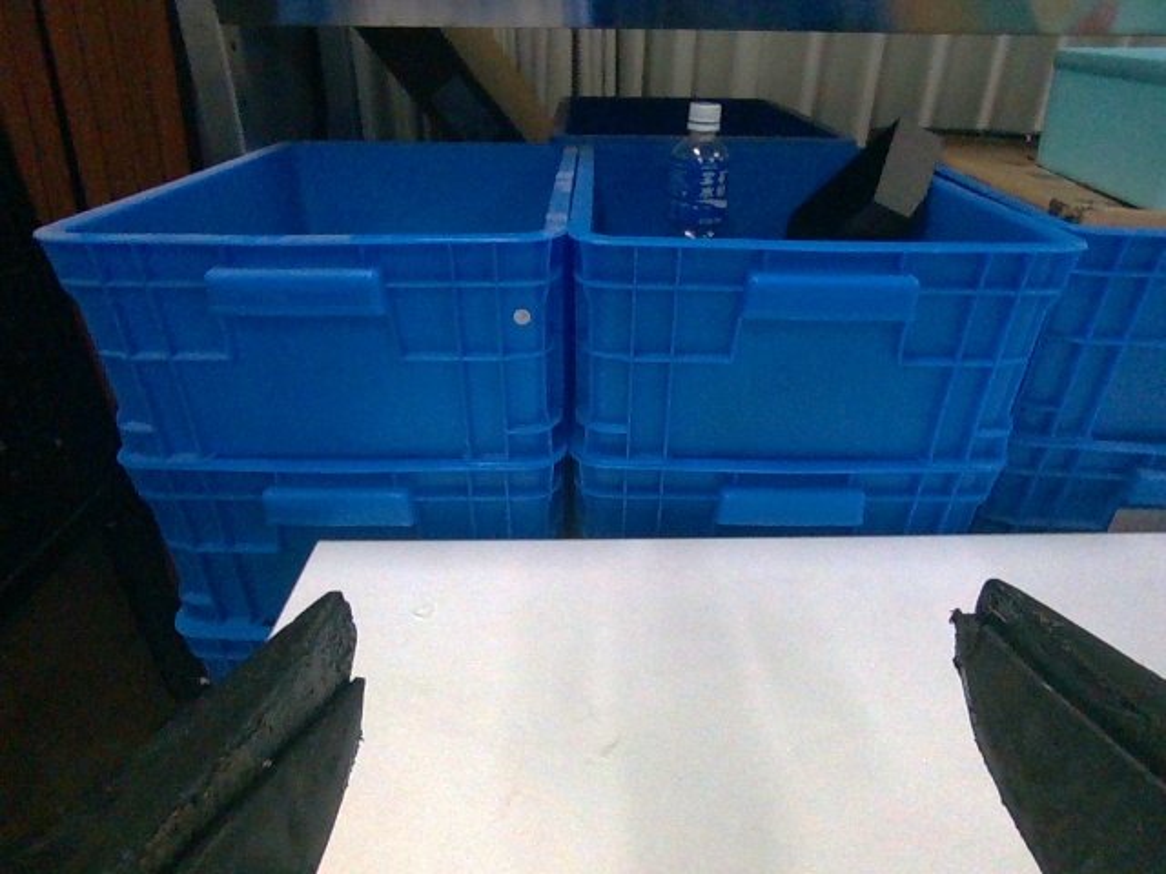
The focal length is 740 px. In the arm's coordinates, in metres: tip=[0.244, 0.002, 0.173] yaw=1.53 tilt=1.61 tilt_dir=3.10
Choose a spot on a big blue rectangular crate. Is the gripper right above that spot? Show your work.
Big blue rectangular crate: at (301, 299)
Spot straight below the gripper: below the image
Error right in the image ≈ -0.184 m
Error up in the image ≈ 0.349 m
Image right, in the arm's axes = (cos(yaw), sin(yaw)) = (cos(1.53), sin(1.53)) = (0.041, 0.999)
Image up, in the arm's axes = (-sin(yaw), cos(yaw)) = (-0.999, 0.041)
Move = error right × image right + error up × image up = -0.184 × (0.041, 0.999) + 0.349 × (-0.999, 0.041) = (-0.356, -0.170) m
Target = tip + move = (0.244, 0.002) + (-0.356, -0.170) = (-0.112, -0.168) m
Length of the move = √((-0.356)² + (-0.170)²) = 0.395 m
Lined up (within 0.02 m)? 0.395 ≥ 0.02, so no
